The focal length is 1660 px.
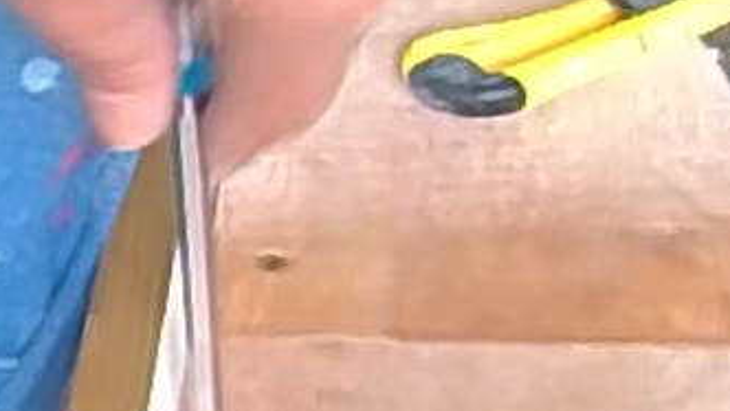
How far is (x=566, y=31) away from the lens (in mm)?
470

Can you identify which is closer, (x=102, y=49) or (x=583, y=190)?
(x=102, y=49)

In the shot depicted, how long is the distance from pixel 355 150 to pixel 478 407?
9.4 centimetres

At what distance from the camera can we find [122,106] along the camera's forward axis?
0.291 metres

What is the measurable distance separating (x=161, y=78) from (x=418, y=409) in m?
0.133

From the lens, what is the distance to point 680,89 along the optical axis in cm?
46.4

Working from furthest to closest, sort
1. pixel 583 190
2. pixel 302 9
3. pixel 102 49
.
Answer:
pixel 583 190, pixel 102 49, pixel 302 9

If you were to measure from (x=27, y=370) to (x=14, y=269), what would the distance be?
0.105ft

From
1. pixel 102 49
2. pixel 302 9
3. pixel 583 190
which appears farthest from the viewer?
pixel 583 190

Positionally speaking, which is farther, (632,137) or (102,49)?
(632,137)

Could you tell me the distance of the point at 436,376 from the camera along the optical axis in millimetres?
395

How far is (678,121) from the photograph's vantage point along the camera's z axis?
17.98 inches

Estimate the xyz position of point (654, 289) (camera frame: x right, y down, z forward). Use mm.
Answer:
(71, 20, 413)

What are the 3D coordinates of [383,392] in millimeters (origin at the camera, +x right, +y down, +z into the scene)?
(4, 44, 392)

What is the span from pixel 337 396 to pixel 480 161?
0.292 ft

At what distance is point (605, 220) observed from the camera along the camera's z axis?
42.9 centimetres

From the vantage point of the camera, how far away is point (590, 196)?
1.430 feet

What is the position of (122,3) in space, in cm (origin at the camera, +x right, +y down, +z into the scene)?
(-3.9, -3.3, 26.5)

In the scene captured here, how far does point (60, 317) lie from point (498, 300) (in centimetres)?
10.7

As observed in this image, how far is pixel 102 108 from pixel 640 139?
0.200 metres

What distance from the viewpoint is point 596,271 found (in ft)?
1.369

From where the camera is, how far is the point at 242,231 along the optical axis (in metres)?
0.432
